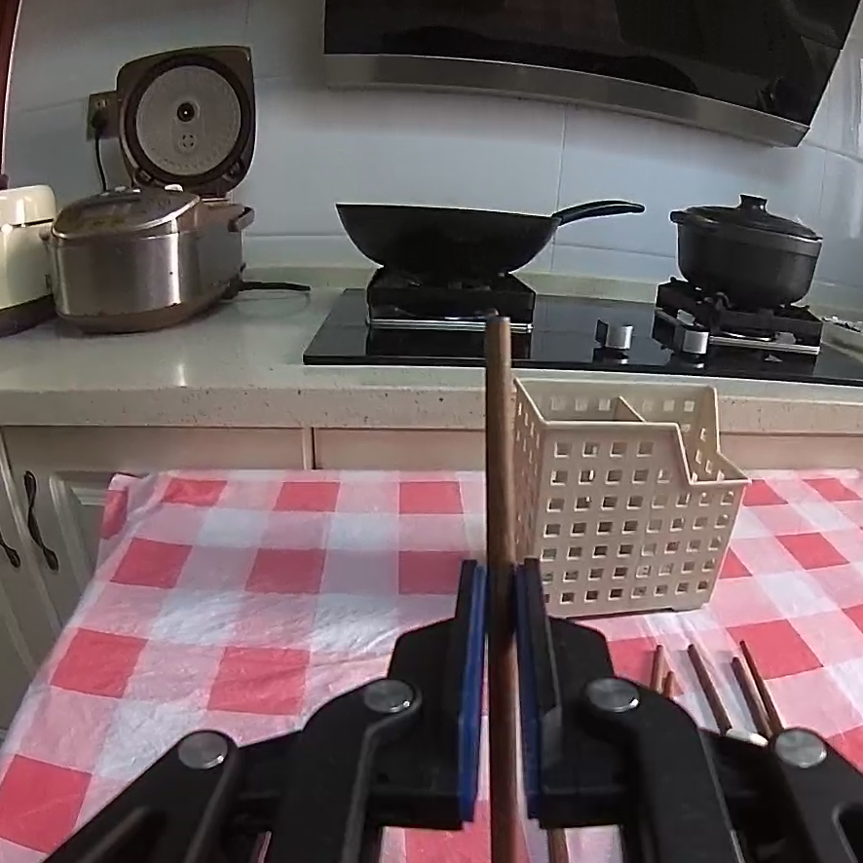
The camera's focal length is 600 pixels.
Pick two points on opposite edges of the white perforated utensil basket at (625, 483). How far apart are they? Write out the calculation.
True size ≈ 15.7 cm
Edge pixels: (630, 387), (630, 612)
Size in the image = 612 − 387 = 225 px
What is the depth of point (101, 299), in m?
0.637
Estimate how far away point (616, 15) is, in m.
0.792
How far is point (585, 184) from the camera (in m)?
1.060
